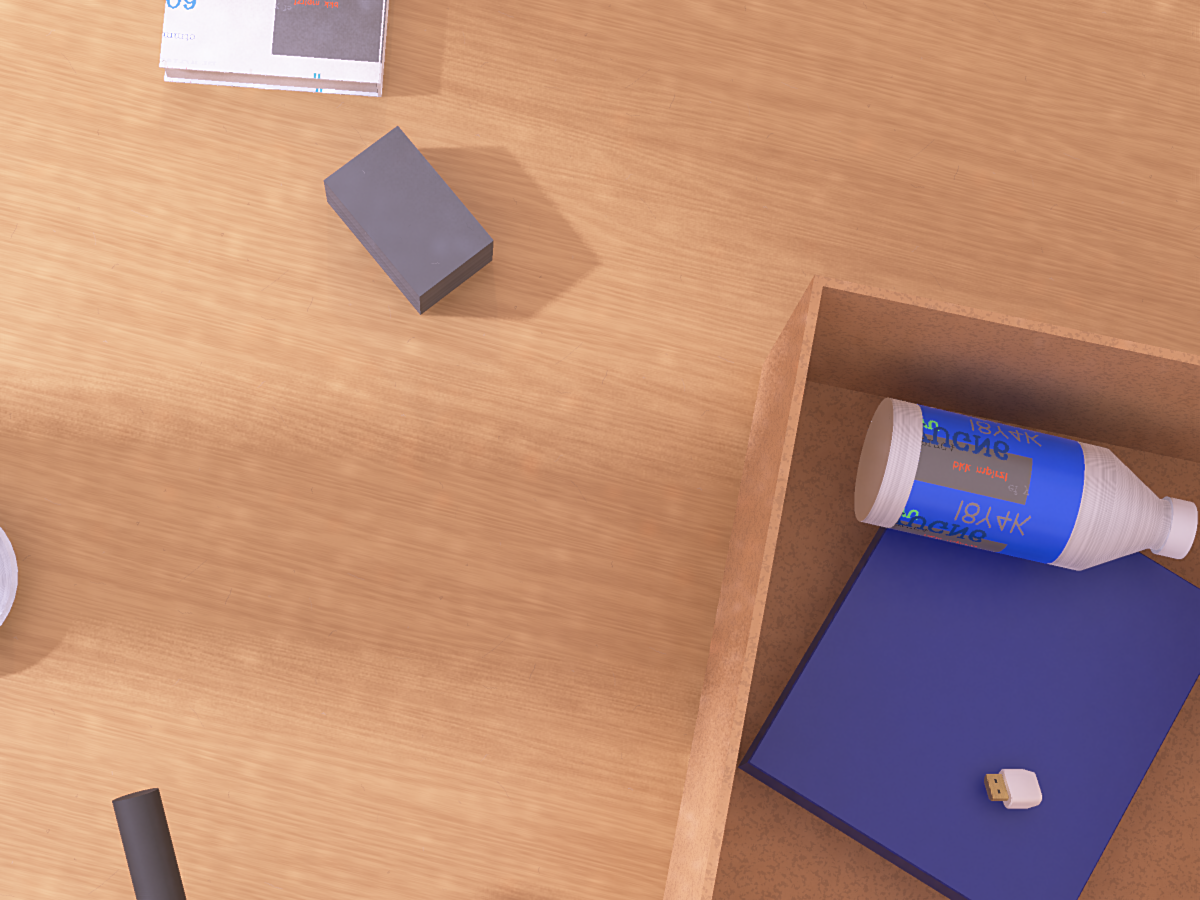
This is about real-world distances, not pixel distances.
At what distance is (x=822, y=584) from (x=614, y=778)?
152 millimetres

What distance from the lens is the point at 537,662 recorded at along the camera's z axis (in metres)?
1.123

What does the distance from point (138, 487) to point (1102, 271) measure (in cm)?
54.3

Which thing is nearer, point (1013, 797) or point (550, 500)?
point (1013, 797)

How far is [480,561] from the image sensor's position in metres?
1.132

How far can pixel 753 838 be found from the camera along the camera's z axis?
1108 mm

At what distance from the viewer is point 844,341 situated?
107.8cm

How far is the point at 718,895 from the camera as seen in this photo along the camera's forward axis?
1.101 metres

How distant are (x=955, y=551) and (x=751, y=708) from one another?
0.443ft

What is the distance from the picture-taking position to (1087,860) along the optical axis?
107.9cm

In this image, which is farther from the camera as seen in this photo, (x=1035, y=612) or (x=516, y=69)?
(x=516, y=69)

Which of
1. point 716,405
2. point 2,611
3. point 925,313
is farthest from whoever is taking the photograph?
point 716,405

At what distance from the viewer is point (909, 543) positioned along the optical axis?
110.7 cm

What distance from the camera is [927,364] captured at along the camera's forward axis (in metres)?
1.088

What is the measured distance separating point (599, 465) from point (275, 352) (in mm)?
185

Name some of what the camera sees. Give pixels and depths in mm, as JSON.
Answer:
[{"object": "bottle", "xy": [1010, 490], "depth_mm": 1048}, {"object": "block", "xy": [409, 220], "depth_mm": 1131}]

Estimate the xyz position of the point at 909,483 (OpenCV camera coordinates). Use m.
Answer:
(0.152, 0.016, 1.045)

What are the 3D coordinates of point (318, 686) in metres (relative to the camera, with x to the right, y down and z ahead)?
(-0.147, 0.124, 1.112)
